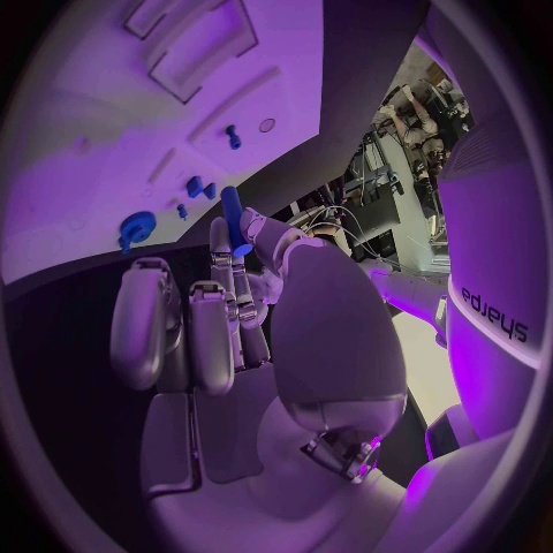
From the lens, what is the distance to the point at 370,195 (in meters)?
1.238

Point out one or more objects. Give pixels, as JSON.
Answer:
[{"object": "peg", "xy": [234, 220]}]

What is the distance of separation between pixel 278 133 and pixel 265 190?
0.720 ft

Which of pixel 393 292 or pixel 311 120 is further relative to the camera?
pixel 393 292

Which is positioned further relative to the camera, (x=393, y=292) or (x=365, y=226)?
(x=365, y=226)

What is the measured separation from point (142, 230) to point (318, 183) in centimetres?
60.7

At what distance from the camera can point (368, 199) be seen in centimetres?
124.5

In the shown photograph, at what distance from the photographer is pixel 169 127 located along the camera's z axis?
102 millimetres

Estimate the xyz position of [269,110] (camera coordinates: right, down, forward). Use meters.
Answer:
(-0.004, -0.154, 0.140)

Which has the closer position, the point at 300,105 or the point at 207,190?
the point at 300,105

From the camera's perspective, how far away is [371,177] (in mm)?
1141

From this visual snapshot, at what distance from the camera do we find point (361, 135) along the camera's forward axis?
29.3 centimetres

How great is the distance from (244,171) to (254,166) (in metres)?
0.018

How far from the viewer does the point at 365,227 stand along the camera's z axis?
127.6 centimetres

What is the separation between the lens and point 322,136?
10.14 inches

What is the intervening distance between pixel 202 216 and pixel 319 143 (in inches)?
11.61

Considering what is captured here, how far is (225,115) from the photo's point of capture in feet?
0.399

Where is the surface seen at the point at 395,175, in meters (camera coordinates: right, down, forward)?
(1.112, -0.727, 1.019)
